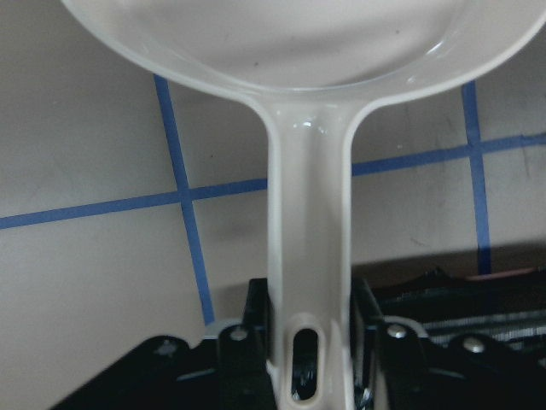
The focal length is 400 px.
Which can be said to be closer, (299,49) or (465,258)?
(299,49)

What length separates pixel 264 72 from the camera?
7.92 inches

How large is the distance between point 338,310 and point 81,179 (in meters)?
0.267

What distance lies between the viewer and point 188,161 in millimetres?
324

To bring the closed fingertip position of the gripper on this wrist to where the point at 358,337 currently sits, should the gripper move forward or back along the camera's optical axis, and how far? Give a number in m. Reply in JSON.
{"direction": "back", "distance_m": 0.025}

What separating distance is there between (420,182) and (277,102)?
204 millimetres

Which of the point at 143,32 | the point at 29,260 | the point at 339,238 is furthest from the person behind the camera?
the point at 29,260

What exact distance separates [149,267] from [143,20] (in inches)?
8.37

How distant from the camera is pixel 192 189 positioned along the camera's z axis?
1.076ft

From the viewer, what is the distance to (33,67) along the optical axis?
315 mm

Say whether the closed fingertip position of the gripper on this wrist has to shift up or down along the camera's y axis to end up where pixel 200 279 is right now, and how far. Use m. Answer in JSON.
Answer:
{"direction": "down", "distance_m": 0.026}

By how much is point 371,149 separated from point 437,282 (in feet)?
0.379

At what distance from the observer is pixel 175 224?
334 mm

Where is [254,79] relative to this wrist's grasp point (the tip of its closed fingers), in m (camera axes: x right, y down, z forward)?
(-0.024, -0.102, 0.042)

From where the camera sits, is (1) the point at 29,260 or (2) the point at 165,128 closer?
(2) the point at 165,128

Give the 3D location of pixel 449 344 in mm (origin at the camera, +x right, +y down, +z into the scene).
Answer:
(47, 39, 110)

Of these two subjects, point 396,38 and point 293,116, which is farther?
point 396,38

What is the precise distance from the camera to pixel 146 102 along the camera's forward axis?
12.50 inches

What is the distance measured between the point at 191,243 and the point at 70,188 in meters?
0.110

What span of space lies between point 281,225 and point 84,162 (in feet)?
0.801

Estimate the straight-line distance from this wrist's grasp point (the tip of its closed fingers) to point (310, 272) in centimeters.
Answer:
1.6

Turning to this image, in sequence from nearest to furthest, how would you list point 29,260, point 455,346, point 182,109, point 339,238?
point 455,346
point 339,238
point 182,109
point 29,260

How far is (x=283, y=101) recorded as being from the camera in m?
0.155

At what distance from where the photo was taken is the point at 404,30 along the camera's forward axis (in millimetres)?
200

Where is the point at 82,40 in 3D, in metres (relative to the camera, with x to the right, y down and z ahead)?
(-0.154, -0.128, 0.311)

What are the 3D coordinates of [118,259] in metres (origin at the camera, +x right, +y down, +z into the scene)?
(-0.138, 0.047, 0.340)

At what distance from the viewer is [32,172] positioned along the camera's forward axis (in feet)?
1.082
